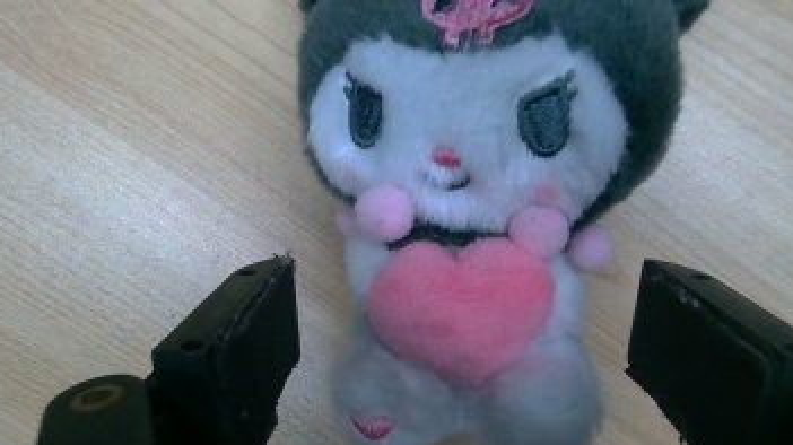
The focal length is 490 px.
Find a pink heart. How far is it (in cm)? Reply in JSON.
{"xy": [459, 306], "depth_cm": 7.9}
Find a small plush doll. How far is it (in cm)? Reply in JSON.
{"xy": [489, 107], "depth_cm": 7.8}
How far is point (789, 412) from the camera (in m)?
0.065
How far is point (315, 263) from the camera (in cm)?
13.0
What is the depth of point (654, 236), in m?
0.129
